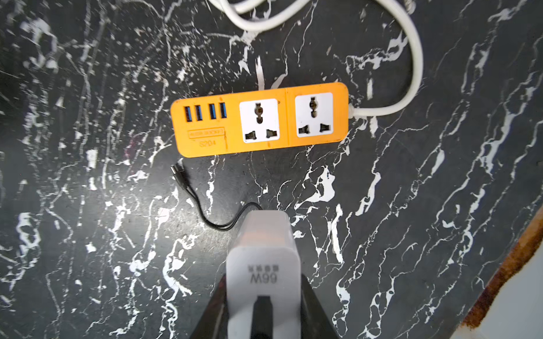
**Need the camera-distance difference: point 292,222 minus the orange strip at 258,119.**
by 55 mm

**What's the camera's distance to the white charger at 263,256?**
Roughly 74 mm from the viewpoint.

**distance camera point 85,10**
The depth is 179 mm.

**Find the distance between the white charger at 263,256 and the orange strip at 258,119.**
Just about 128 mm.

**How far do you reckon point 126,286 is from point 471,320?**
Close to 477 mm.

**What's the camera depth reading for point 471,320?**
284 mm from the camera.

